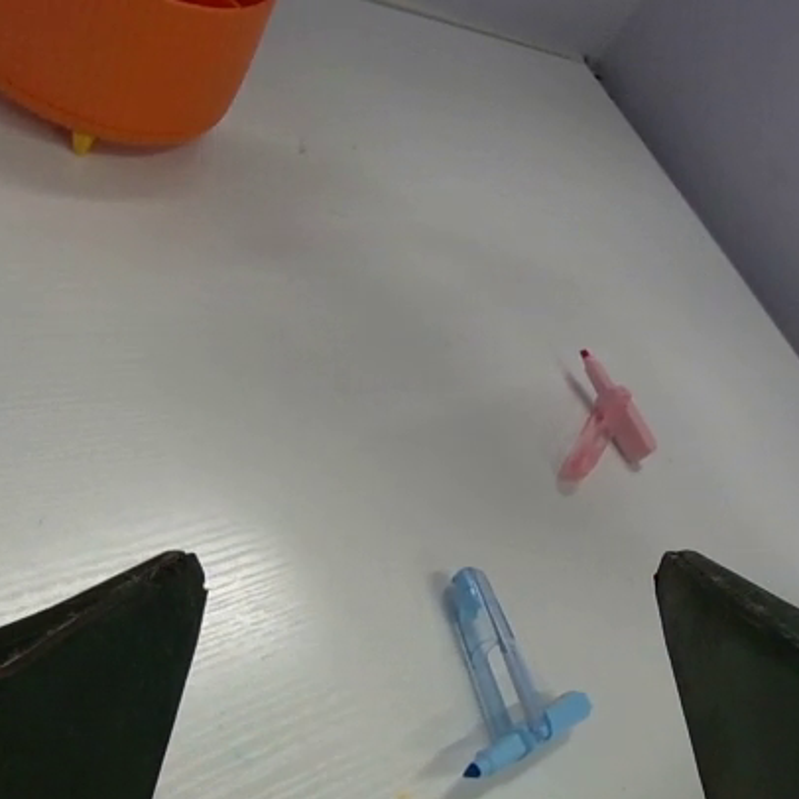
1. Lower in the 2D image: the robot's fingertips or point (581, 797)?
Point (581, 797).
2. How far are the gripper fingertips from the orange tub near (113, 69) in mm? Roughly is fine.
About 313 mm.
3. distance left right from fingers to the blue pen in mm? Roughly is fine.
Right: 17 mm.
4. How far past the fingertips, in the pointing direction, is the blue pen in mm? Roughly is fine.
About 91 mm.
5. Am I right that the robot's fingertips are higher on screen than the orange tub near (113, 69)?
No.
